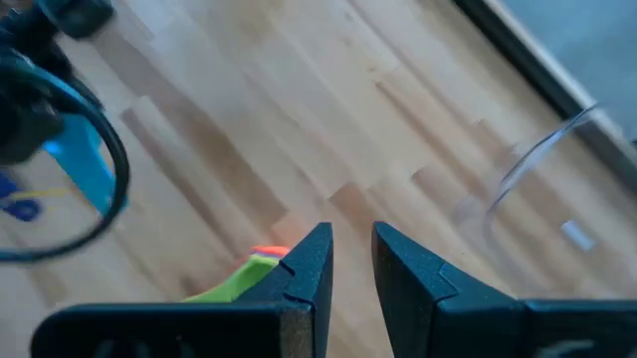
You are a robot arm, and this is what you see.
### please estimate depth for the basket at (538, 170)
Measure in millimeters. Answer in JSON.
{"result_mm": 385}

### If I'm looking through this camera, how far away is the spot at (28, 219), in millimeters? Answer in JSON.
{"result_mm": 393}

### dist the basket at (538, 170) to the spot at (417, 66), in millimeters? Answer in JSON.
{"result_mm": 193}

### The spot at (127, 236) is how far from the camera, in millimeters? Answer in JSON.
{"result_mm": 393}

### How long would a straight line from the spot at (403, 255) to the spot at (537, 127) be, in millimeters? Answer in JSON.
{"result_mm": 398}

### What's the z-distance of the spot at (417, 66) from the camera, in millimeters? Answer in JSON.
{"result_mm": 395}

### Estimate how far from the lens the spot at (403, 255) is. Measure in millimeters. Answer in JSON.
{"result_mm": 79}

